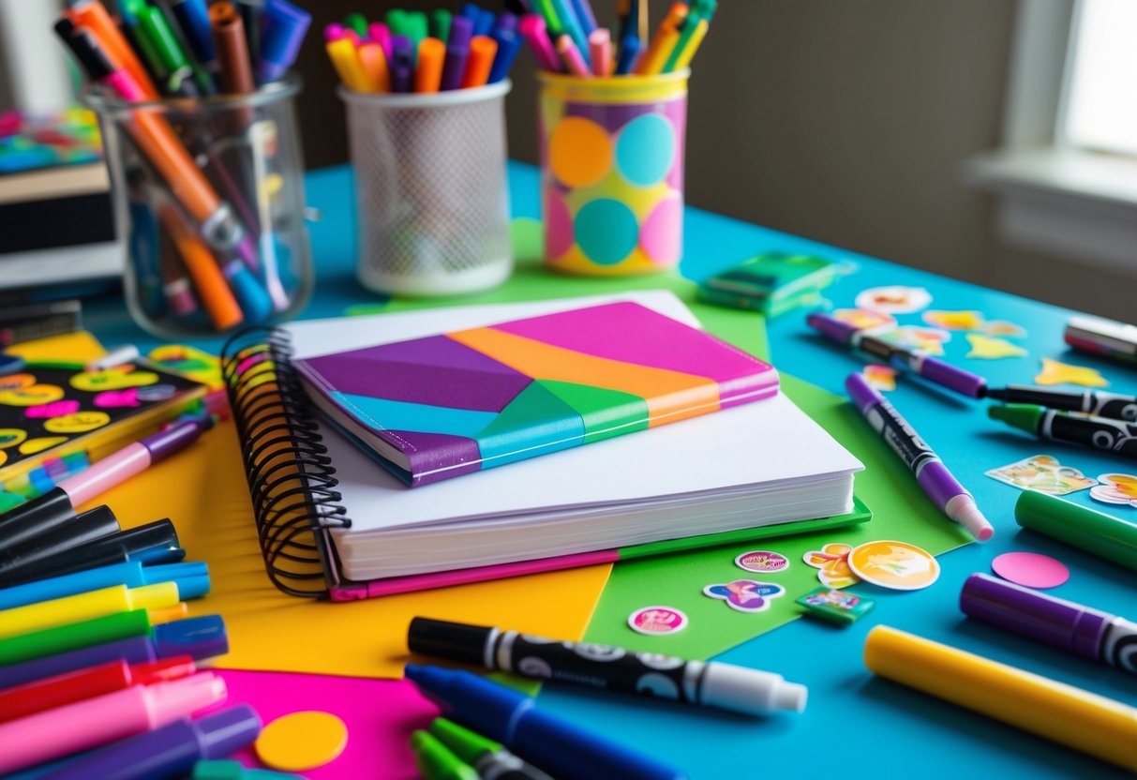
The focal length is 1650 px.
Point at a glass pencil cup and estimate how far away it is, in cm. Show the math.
Location: (208, 208)
Edges: (190, 99), (229, 331)
Apparent size = √((229 - 190)² + (331 - 99)²) = 235 px
True size ≈ 9.9 cm
Distance from the camera = focal length × true size / apparent size = 1650 × 9.9 / 235 = 69.5 cm
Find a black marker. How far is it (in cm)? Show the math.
Location: (608, 668)
Edges: (411, 635), (802, 699)
Apparent size = √((802 - 411)² + (699 - 635)²) = 396 px
True size ≈ 11.6 cm
Distance from the camera = focal length × true size / apparent size = 1650 × 11.6 / 396 = 48.3 cm
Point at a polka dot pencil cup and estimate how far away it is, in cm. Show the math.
Location: (613, 172)
Edges: (610, 276), (613, 78)
Apparent size = √((613 - 610)² + (276 - 78)²) = 198 px
True size ≈ 9.1 cm
Distance from the camera = focal length × true size / apparent size = 1650 × 9.1 / 198 = 75.8 cm
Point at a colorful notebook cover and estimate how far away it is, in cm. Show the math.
Location: (528, 386)
Edges: (320, 407), (770, 367)
Apparent size = √((770 - 320)² + (407 - 367)²) = 452 px
True size ≈ 15.9 cm
Distance from the camera = focal length × true size / apparent size = 1650 × 15.9 / 452 = 58.0 cm
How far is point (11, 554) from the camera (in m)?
0.523
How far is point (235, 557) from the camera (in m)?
0.544
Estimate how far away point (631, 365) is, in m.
0.594
